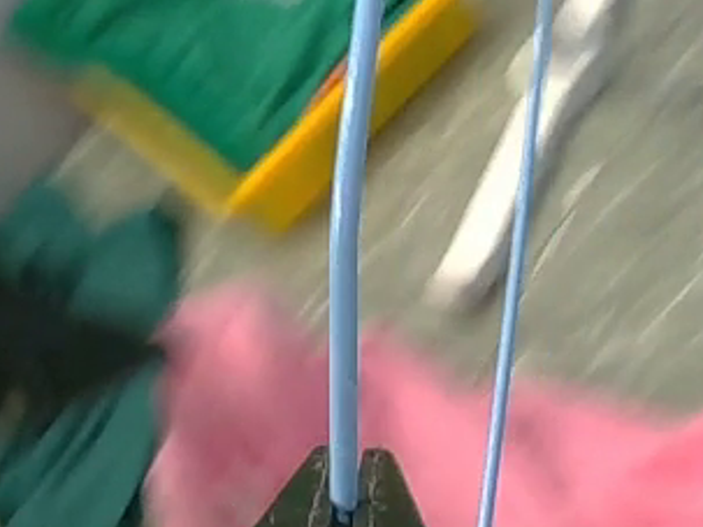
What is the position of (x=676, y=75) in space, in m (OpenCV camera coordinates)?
(0.205, -0.118, 0.580)

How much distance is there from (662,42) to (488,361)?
0.801 ft

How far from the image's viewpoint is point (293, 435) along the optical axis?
48.0 cm

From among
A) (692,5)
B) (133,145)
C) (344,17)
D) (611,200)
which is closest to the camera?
(611,200)

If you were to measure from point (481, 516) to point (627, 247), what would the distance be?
7.81 inches

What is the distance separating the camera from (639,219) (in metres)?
0.54

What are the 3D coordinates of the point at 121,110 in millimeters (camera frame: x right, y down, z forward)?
(-182, -120, 744)

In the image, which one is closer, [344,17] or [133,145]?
[344,17]

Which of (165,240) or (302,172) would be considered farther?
(165,240)

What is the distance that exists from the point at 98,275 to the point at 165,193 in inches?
3.41

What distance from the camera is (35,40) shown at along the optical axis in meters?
0.82

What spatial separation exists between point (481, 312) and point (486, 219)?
5.8 centimetres

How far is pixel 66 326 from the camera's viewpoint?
0.40 metres

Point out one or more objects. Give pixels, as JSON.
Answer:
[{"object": "thin light blue wire hanger", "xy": [349, 149]}]

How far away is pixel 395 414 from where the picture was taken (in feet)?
1.51

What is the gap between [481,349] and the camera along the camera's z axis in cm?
53.7

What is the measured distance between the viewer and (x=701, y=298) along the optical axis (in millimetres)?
488

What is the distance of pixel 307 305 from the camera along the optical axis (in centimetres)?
62.0
